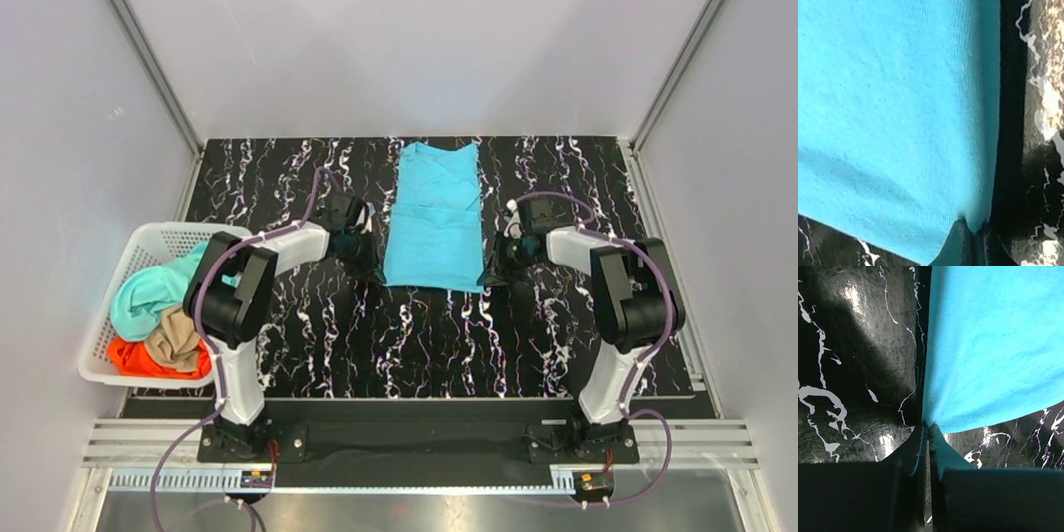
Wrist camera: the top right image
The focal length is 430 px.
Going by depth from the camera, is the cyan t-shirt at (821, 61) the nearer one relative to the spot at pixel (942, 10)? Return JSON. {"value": false}
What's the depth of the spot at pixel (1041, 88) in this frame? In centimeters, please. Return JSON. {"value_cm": 11.1}
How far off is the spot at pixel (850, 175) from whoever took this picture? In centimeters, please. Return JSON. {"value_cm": 16.3}
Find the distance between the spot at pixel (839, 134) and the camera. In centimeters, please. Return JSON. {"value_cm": 15.7}
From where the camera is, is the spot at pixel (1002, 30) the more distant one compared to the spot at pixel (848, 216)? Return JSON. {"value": false}
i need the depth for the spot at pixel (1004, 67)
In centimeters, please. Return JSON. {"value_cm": 11.6}
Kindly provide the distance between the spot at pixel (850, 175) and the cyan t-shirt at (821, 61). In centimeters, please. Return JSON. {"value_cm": 4.2}
